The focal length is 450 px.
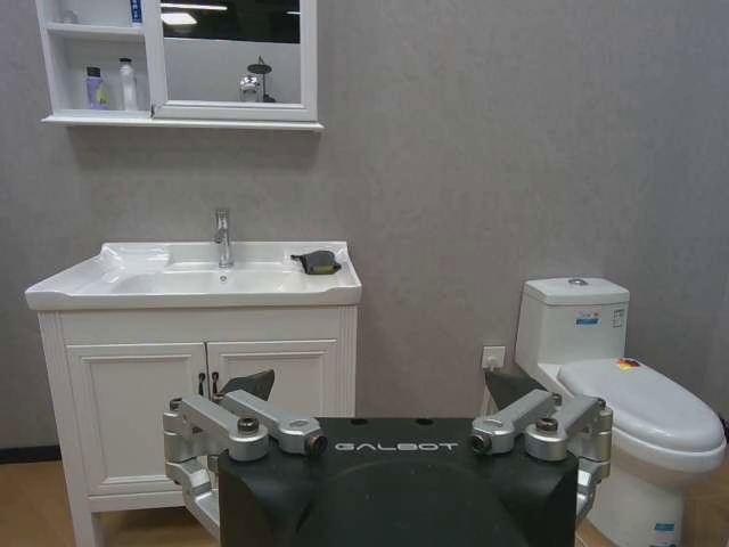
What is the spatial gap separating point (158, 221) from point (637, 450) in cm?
158.2

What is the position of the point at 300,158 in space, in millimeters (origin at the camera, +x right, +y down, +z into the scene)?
(-194, -387, 1469)

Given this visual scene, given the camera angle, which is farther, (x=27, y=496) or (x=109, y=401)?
(x=27, y=496)

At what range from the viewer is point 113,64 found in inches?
52.27

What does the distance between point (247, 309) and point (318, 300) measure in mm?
175

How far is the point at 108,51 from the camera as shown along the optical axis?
51.83 inches

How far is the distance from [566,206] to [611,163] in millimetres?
217

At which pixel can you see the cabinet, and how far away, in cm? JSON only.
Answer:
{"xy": [68, 115], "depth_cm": 125.9}

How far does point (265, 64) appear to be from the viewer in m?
1.314

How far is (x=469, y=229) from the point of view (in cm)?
159.8

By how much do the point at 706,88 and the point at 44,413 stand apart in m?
2.618

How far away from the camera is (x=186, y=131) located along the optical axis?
140.5cm

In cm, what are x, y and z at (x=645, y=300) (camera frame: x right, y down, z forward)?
(113.5, 9.5, 175.2)

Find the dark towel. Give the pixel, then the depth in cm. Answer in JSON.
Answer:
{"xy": [318, 263], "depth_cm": 137.6}

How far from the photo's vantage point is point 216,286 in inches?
55.30

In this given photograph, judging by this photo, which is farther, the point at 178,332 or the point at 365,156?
the point at 365,156

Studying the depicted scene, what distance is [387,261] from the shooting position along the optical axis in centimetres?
159.5

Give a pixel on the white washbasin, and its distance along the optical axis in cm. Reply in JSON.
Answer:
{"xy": [81, 285], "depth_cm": 117.4}

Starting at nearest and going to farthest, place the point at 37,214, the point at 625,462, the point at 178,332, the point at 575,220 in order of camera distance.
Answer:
the point at 178,332 → the point at 625,462 → the point at 37,214 → the point at 575,220

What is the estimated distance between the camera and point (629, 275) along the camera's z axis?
1715 millimetres
